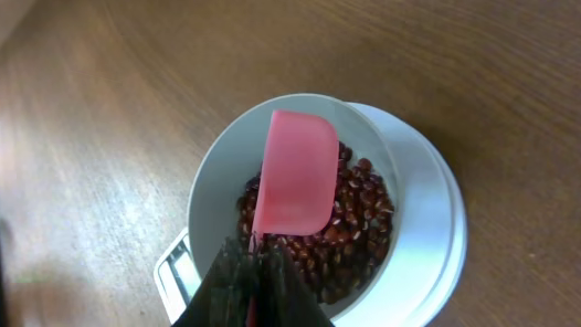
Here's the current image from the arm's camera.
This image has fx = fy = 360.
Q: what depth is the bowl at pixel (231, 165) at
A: About 22.7cm
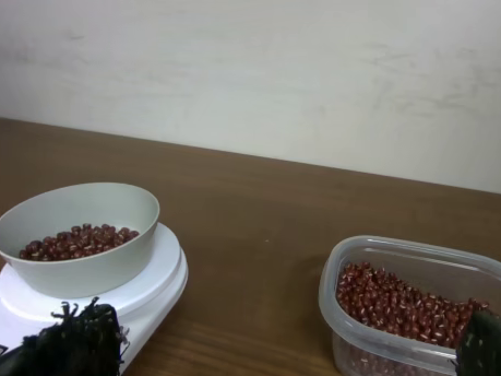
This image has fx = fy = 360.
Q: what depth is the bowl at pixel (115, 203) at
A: About 34.1cm
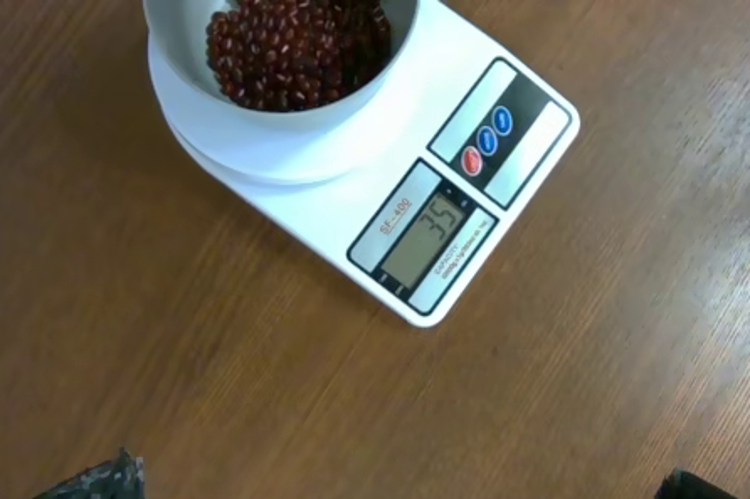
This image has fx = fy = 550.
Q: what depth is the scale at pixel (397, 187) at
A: About 29.3cm
